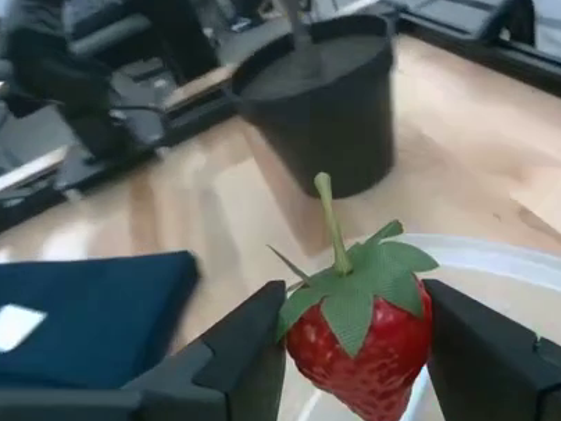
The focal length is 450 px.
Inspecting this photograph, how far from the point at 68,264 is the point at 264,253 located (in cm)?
17.7

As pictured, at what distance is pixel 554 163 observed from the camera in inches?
11.07

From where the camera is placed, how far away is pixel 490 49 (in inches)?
15.51

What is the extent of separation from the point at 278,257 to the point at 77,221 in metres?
0.261

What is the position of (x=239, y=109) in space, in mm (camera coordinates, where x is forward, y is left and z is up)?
(307, 27, 68)

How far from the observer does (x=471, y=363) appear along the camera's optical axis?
75 mm

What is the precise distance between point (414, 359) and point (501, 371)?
0.081 feet

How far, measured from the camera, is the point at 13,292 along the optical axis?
38.5cm

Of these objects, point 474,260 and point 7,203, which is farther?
point 7,203

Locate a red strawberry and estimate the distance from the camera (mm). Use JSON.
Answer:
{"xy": [358, 341], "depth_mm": 85}

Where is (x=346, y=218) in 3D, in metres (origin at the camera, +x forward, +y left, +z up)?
(0.320, -0.048, -0.006)

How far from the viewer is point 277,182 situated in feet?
1.273

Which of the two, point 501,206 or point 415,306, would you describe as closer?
point 415,306

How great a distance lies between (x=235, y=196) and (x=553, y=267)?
0.883 feet

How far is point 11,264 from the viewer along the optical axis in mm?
414

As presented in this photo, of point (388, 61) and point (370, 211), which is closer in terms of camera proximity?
point (388, 61)

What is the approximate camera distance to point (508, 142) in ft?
1.029

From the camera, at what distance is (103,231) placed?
17.23 inches
